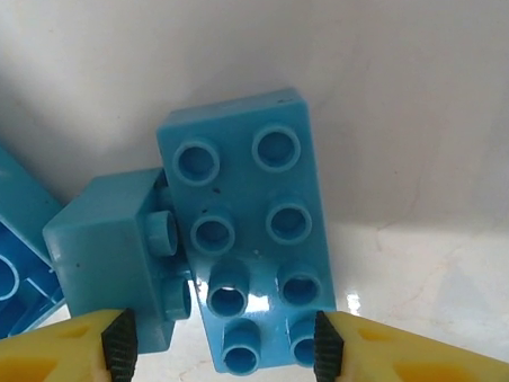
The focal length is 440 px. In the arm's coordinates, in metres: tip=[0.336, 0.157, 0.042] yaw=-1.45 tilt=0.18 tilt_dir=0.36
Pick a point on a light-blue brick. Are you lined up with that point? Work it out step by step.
Light-blue brick: at (249, 229)
Going straight down, the gripper lands at: (224, 317)
Gap right in the picture: about 0.005 m
Gap up in the picture: about 0.019 m
Picture right, in the arm's axes = (cos(yaw), sin(yaw)) = (cos(-1.45), sin(-1.45)) = (0.121, -0.993)
Picture up, in the arm's axes = (-sin(yaw), cos(yaw)) = (0.993, 0.121)
Move = gap right * picture right + gap up * picture up = 0.005 * (0.121, -0.993) + 0.019 * (0.993, 0.121) = (0.019, -0.003) m
Target = tip + move = (0.336, 0.157) + (0.019, -0.003) = (0.355, 0.154) m
Distance to move = sqrt(0.019^2 + (-0.003)^2) = 0.019 m
Lined up (within 0.02 m)? 0.019 < 0.02, so yes
